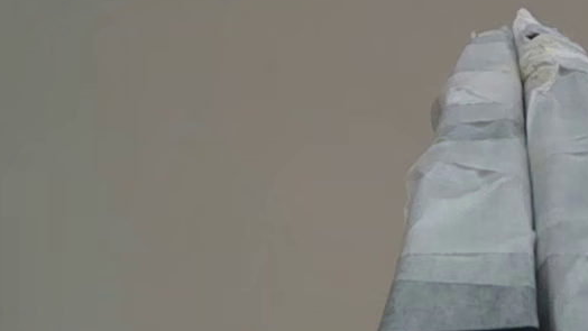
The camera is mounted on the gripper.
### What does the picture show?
Two tapering gripper fingers wrapped in pale, wrinkled tape reach in from the right over a plain, empty brownish surface.

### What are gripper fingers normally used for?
They are used to grasp and hold objects.

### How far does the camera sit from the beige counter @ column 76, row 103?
26.5 centimetres

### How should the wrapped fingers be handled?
Gently, without peeling the worn wrapping.

